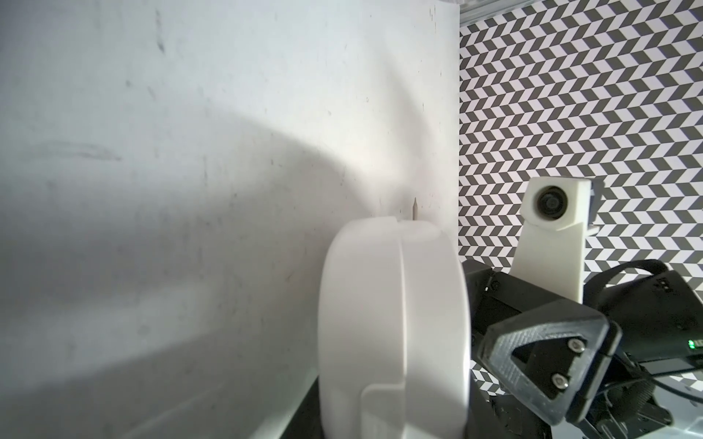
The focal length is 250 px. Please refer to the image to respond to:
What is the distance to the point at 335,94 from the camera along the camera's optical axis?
0.125 metres

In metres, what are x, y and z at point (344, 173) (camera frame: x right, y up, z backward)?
(-0.010, 0.027, -0.134)

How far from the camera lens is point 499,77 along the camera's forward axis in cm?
59.2

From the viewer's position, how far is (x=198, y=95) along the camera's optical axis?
6.4cm

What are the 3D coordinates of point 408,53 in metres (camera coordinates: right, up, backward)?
(0.044, 0.160, -0.242)

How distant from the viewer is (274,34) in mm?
87

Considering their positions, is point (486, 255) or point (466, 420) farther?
point (486, 255)

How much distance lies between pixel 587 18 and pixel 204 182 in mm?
794

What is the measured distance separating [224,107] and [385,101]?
0.466ft

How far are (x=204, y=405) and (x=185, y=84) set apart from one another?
0.082m

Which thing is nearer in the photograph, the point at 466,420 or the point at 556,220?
the point at 466,420

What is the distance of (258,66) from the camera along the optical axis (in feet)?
0.266

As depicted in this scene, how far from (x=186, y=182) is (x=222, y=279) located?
0.027 meters

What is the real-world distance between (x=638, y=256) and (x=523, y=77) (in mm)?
437

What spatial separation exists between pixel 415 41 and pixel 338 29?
0.178 metres

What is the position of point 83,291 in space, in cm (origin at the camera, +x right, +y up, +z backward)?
(-5.5, -1.2, -4.8)

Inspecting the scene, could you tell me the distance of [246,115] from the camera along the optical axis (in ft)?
0.254

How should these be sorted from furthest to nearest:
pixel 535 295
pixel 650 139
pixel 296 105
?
pixel 650 139 → pixel 535 295 → pixel 296 105

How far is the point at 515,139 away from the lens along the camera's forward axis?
587 millimetres

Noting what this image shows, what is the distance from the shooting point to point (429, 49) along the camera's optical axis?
34.4cm

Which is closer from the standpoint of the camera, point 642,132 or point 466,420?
point 466,420

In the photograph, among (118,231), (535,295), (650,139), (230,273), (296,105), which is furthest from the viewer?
(650,139)

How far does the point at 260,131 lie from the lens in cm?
8.2
